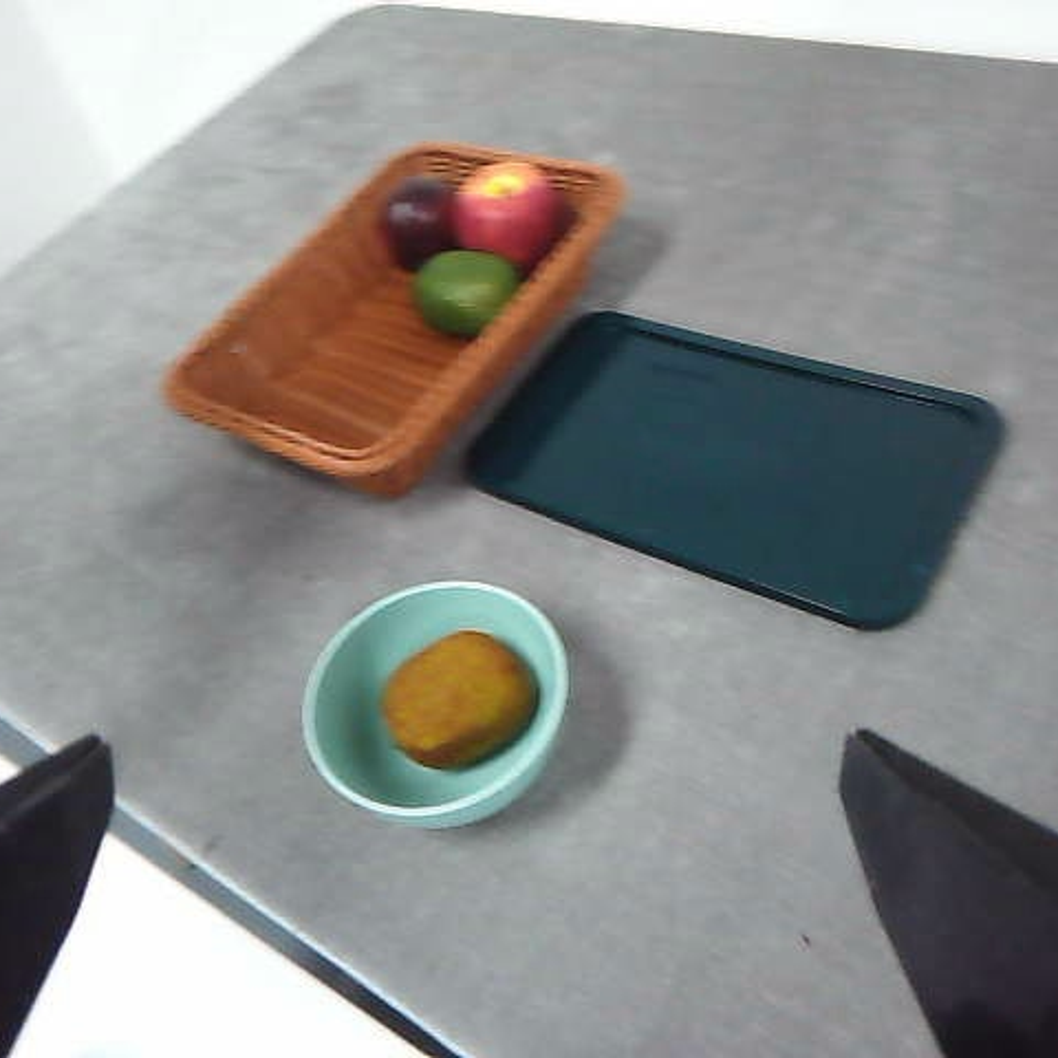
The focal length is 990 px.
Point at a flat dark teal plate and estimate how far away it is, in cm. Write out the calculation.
Location: (739, 461)
Endpoints: (526, 376), (959, 528)
Size in the image = √((959 - 526)² + (528 - 376)²) = 459 px
Real size ≈ 26.9 cm
Depth = focal length · real size / size in the image = 990 · 26.9 / 459 = 58.0 cm
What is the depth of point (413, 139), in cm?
86.8
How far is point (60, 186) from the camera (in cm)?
155.8
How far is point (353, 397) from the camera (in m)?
0.66
